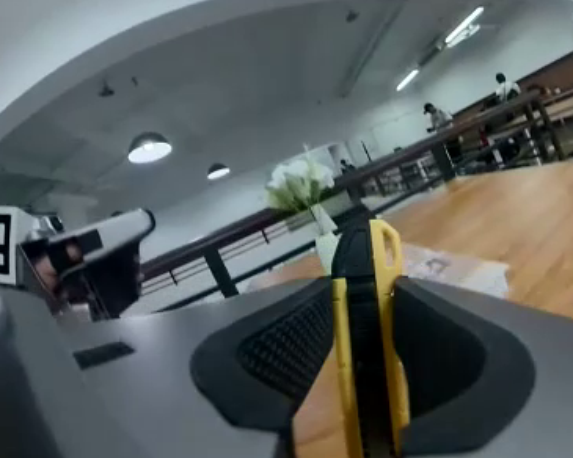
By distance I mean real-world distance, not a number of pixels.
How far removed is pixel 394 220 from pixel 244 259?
655.9 cm

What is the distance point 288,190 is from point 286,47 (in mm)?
4317

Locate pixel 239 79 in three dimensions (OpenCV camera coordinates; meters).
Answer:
(-1.072, -2.793, 4.129)

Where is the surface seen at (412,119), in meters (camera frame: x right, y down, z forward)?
(3.885, -3.382, 6.203)

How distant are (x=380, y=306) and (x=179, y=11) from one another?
1.582 metres

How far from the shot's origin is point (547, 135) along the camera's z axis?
1082 millimetres

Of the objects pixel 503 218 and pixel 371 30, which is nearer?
pixel 503 218

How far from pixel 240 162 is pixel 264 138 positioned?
2.992 feet

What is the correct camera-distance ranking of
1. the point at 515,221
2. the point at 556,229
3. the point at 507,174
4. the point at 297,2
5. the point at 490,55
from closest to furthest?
1. the point at 556,229
2. the point at 515,221
3. the point at 507,174
4. the point at 297,2
5. the point at 490,55

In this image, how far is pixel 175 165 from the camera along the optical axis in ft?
21.554

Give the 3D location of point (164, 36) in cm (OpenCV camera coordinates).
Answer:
(-80.3, -102.6, 110.3)

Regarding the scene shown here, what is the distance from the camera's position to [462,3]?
2.440 meters

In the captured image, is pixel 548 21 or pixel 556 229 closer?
pixel 556 229

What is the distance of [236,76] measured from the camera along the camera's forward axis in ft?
13.081

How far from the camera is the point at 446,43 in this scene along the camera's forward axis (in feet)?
10.663

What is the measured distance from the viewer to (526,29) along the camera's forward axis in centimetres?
204.5

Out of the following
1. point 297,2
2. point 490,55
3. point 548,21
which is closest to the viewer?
point 297,2

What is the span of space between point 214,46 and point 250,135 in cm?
337.1

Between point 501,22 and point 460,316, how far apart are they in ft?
22.289

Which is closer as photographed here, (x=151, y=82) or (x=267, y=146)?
(x=151, y=82)

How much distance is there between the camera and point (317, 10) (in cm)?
265.6

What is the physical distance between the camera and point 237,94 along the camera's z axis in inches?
184.70

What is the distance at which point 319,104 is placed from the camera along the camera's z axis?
6.202 metres
